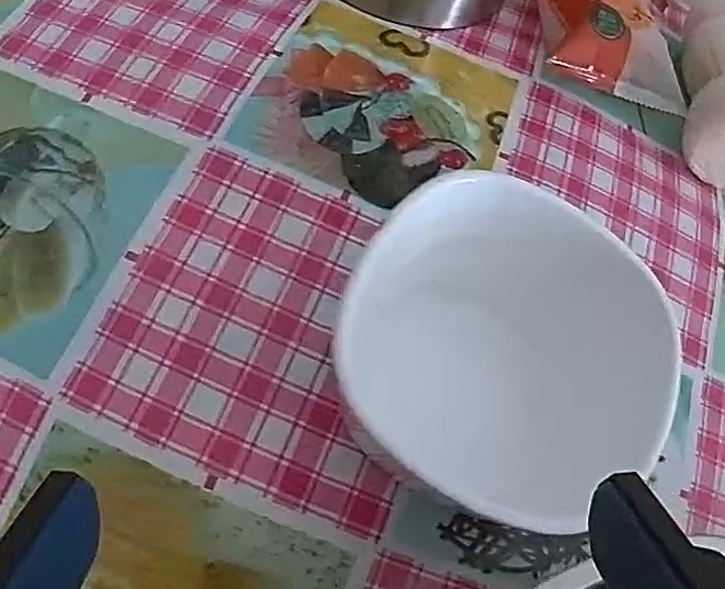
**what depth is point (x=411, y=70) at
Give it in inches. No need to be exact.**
13

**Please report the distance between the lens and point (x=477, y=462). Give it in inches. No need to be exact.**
9

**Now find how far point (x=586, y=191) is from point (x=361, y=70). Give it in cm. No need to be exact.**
12

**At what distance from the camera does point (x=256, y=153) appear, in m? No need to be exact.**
0.28

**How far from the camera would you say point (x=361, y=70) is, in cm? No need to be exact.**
31

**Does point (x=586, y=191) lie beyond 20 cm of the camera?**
yes

